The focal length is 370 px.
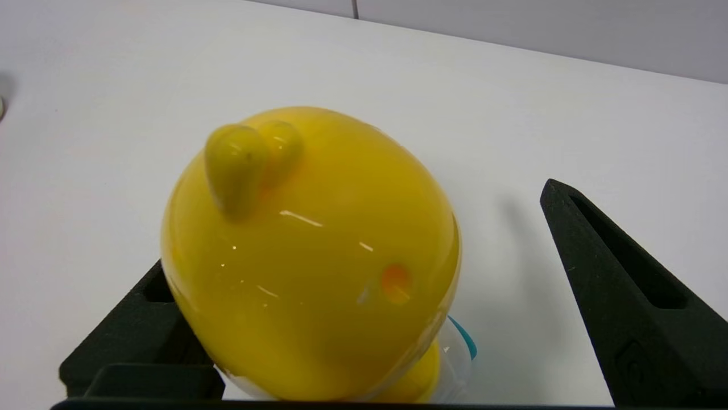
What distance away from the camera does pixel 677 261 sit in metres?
0.162

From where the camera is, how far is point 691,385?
61mm

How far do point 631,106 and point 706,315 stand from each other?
0.599 ft

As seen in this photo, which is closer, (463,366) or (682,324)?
(682,324)

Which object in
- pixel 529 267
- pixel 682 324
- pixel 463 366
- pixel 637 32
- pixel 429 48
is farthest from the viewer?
pixel 429 48

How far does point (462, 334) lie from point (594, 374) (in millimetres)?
51

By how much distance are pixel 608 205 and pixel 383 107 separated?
133mm

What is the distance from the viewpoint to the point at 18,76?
278mm

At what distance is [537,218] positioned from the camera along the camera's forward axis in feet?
0.586

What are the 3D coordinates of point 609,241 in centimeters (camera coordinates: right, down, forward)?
(6.0, 0.8, 9.1)

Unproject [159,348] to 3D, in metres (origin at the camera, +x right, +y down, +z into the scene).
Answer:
(-0.036, 0.025, 0.064)

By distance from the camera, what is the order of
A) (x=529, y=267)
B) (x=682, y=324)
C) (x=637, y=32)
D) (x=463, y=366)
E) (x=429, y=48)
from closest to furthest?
(x=682, y=324) < (x=463, y=366) < (x=529, y=267) < (x=637, y=32) < (x=429, y=48)

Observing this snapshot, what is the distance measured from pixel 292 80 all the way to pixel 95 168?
0.438ft

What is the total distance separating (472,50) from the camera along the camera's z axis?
0.812 feet

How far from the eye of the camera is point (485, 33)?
0.243m

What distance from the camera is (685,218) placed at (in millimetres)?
172

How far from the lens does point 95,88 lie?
0.263 metres

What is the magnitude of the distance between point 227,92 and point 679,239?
267mm

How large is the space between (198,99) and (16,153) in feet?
0.389

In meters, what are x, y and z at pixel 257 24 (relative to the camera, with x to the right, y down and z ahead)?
(-0.086, -0.143, 0.288)

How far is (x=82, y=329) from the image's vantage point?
170 mm

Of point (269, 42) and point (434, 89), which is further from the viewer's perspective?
point (269, 42)
